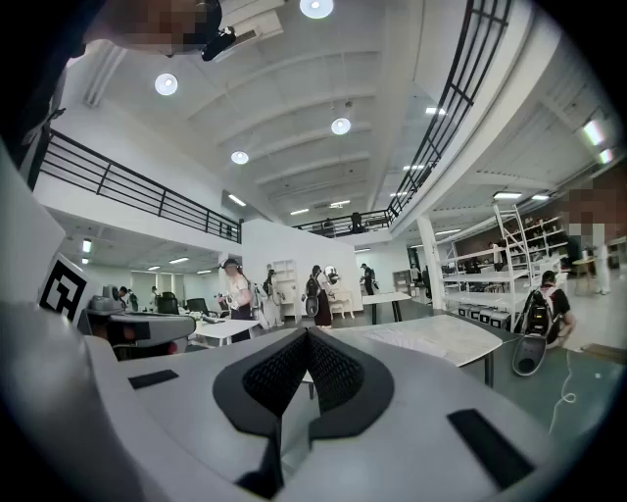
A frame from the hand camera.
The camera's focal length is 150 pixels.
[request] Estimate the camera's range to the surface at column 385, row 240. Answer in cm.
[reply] 556.4
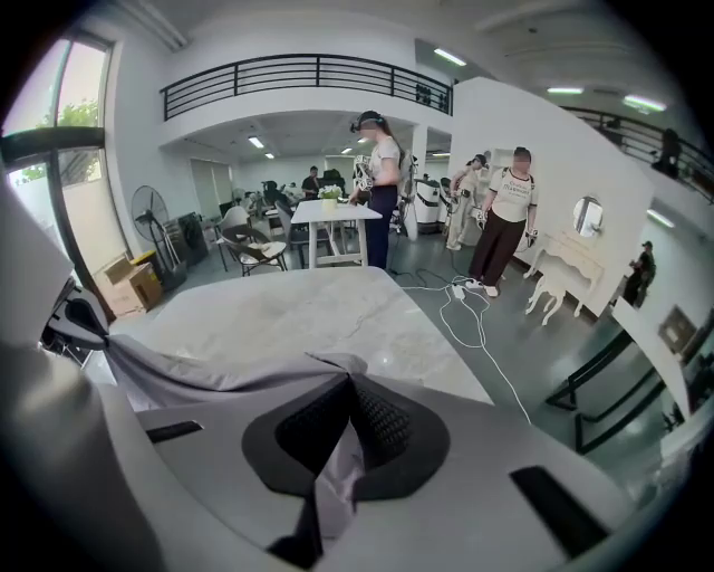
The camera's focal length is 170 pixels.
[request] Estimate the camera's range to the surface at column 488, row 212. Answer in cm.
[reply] 135.1
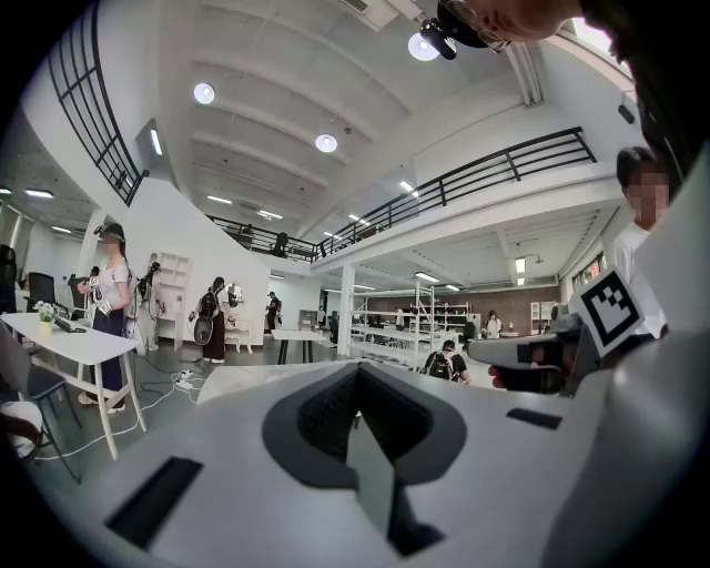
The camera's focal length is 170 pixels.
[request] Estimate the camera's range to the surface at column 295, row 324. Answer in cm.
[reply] 664.8
